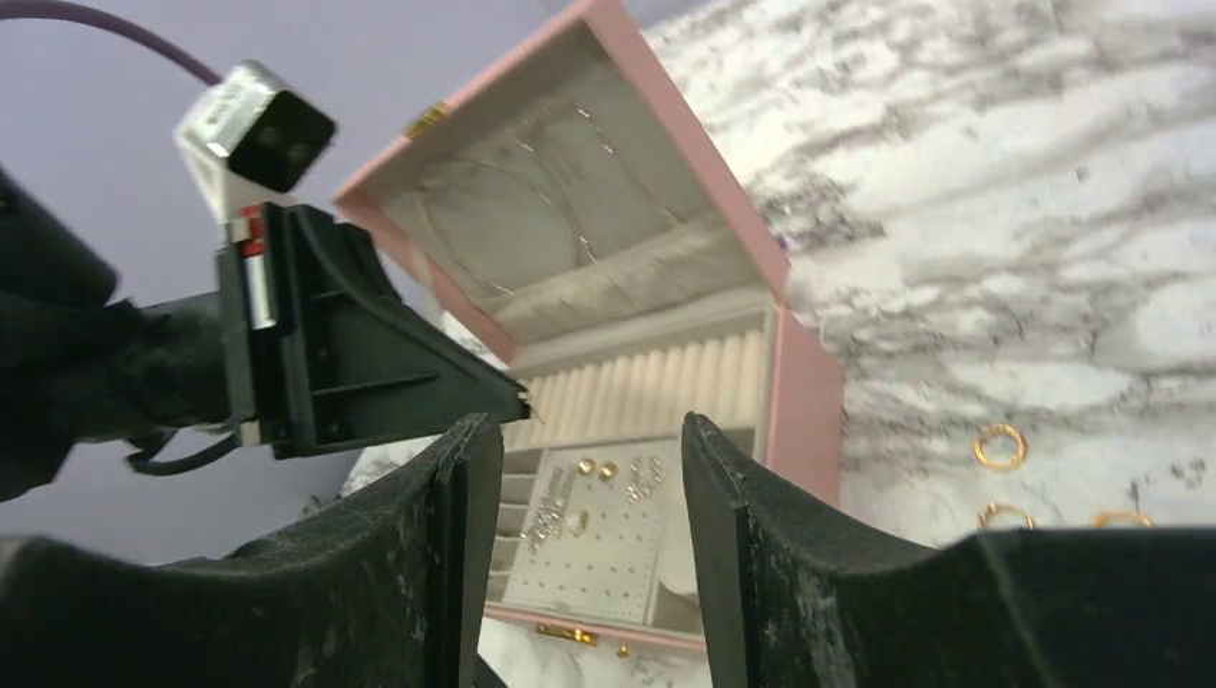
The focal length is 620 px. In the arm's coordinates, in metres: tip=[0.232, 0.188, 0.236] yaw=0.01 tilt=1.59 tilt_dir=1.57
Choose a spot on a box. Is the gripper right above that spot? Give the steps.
Box: pixel (555, 204)
Where the gripper would land: (918, 639)
Gap right in the image: about -0.077 m
Gap up in the image: about 0.210 m
Image right, in the arm's axes = (cos(yaw), sin(yaw)) = (cos(0.01), sin(0.01)) = (1.000, 0.010)
Image up, in the arm's axes = (-sin(yaw), cos(yaw)) = (-0.010, 1.000)
Move = gap right * image right + gap up * image up = -0.077 * (1.000, 0.010) + 0.210 * (-0.010, 1.000) = (-0.079, 0.209) m
Goal = tip + move = (0.232, 0.188) + (-0.079, 0.209) = (0.153, 0.397) m
Length of the move = sqrt((-0.079)^2 + 0.209^2) = 0.223 m
Lined up (within 0.02 m)? 0.223 >= 0.02, so no
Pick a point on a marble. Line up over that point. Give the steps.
Marble: pixel (964, 142)
Where the gripper would land: (918, 639)
Gap right in the image: about 0.121 m
Gap up in the image: about 0.275 m
Image right, in the arm's axes = (cos(yaw), sin(yaw)) = (cos(0.01), sin(0.01)) = (1.000, 0.010)
Image up, in the arm's axes = (-sin(yaw), cos(yaw)) = (-0.010, 1.000)
Move = gap right * image right + gap up * image up = 0.121 * (1.000, 0.010) + 0.275 * (-0.010, 1.000) = (0.118, 0.276) m
Goal = tip + move = (0.232, 0.188) + (0.118, 0.276) = (0.350, 0.464) m
Length of the move = sqrt(0.118^2 + 0.276^2) = 0.300 m
Lined up before the move (within 0.02 m)? 0.300 >= 0.02, so no
